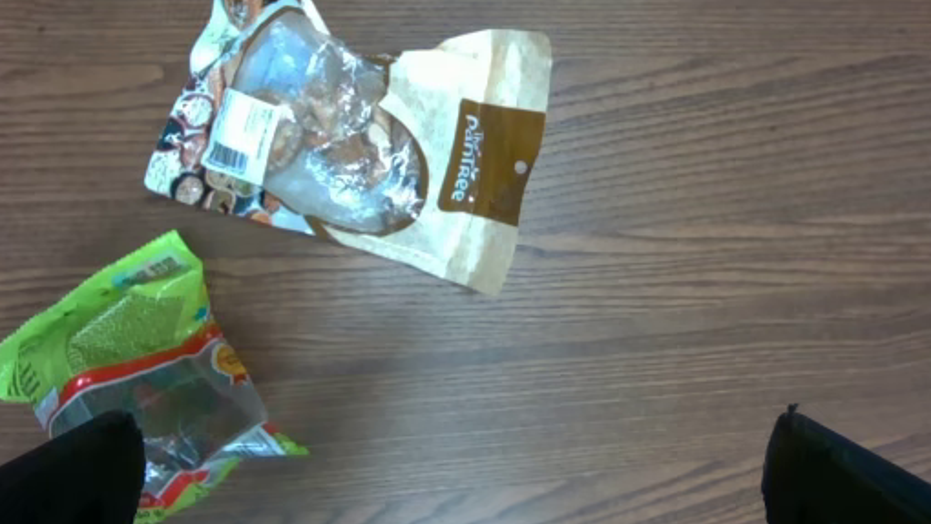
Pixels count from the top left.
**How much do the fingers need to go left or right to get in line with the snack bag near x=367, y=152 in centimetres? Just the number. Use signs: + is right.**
-4.7

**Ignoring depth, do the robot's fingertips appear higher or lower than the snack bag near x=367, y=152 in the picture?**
lower

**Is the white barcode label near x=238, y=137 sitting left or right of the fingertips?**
left

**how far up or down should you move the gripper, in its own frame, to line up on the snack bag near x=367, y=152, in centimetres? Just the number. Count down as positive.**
3.8

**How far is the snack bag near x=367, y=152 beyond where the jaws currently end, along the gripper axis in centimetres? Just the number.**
27.0

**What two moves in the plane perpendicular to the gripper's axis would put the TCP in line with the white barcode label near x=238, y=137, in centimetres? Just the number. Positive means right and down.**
-12.0, 2.6

